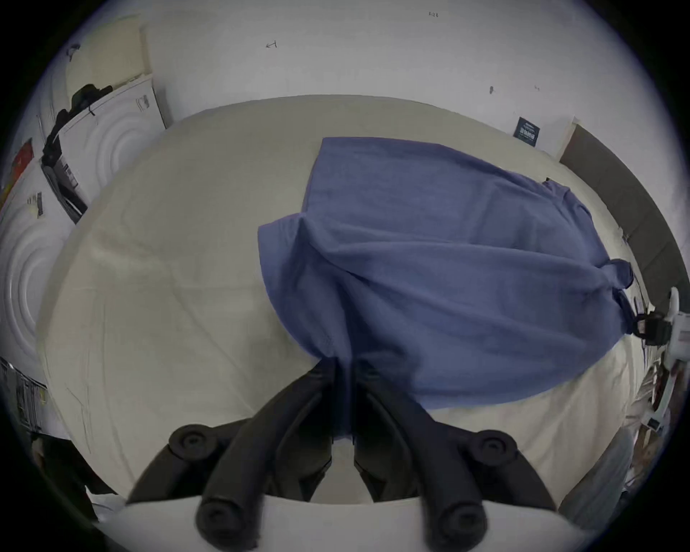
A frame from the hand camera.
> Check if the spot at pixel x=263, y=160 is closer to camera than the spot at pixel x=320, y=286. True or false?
False
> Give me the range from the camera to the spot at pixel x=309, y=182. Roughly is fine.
Around 20 centimetres
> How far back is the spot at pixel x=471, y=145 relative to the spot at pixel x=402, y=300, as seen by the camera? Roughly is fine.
Around 18 centimetres
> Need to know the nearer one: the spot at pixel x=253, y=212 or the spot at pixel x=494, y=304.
The spot at pixel x=494, y=304
